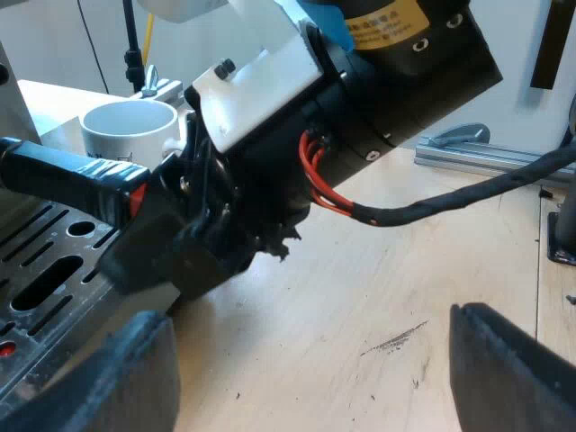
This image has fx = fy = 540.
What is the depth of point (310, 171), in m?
0.209
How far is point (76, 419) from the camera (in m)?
0.077
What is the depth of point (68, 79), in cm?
133.4
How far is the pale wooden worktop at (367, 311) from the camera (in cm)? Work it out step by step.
True size ≈ 27.5 cm
Edges: (174, 316), (535, 307)
Size in the image = √((535 − 174)² + (316 − 307)²) = 361 px
Depth = focal length × true size ÷ size in the image = 540 × 27.5 ÷ 361 = 41.1 cm
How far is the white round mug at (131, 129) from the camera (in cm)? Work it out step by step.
True size ≈ 8.4 cm
Edges: (82, 118), (179, 141)
Size in the image = √((179 − 82)² + (141 − 118)²) = 100 px
Depth = focal length × true size ÷ size in the image = 540 × 8.4 ÷ 100 = 45.4 cm
